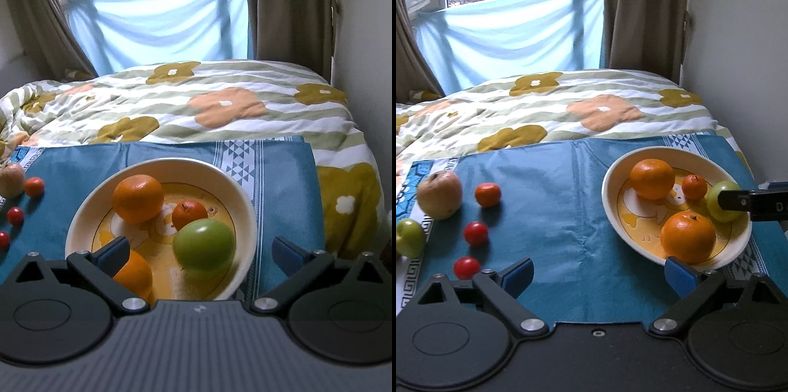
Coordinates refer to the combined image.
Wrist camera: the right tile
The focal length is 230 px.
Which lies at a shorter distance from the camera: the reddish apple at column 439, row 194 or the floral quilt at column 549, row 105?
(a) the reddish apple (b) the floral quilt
a

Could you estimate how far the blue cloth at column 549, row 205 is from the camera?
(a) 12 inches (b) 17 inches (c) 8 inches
a

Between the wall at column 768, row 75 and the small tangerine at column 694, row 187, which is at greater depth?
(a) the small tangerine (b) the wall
b

